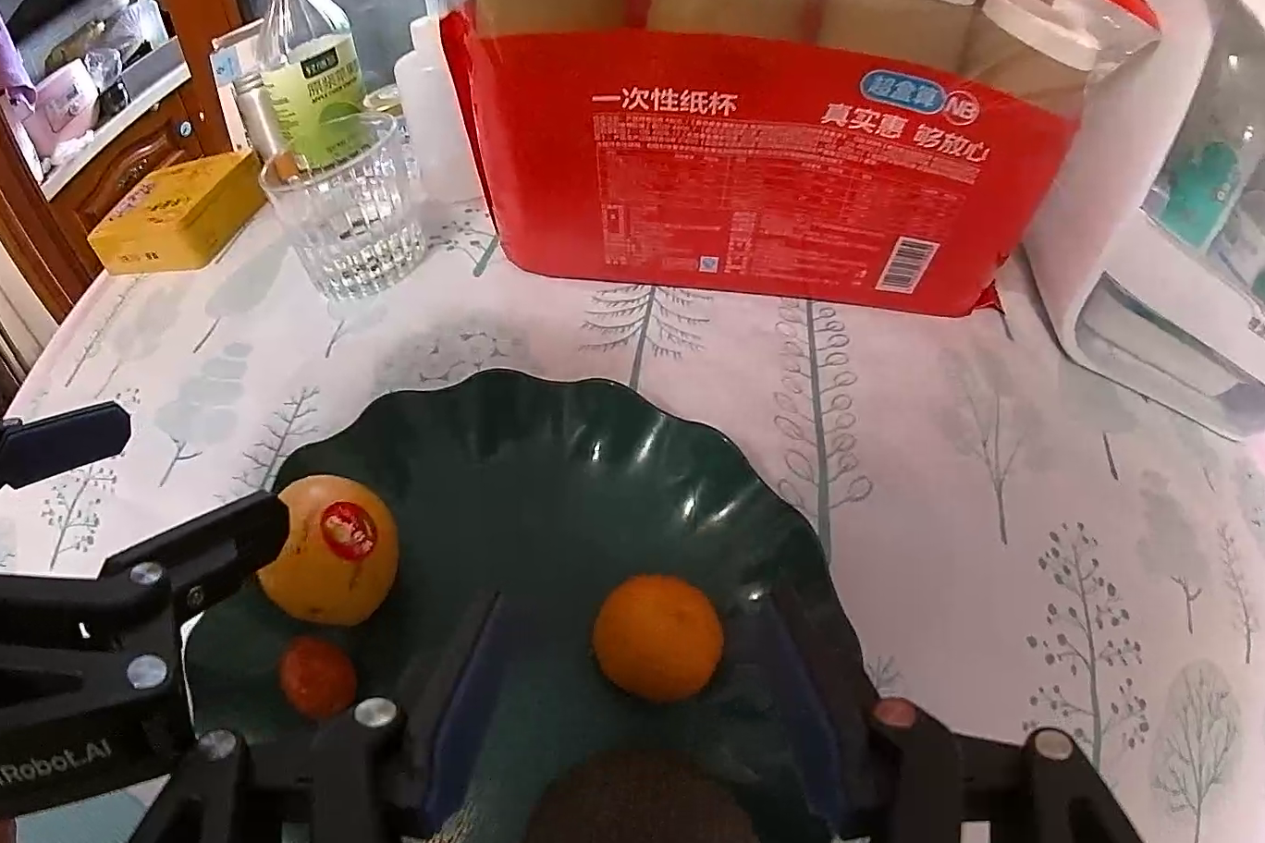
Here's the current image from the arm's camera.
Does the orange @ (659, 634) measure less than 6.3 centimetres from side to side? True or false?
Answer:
True
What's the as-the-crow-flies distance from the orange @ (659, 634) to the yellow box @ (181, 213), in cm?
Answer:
43.6
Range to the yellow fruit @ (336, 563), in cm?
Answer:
15.6
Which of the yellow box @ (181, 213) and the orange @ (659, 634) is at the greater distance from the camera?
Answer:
yellow box
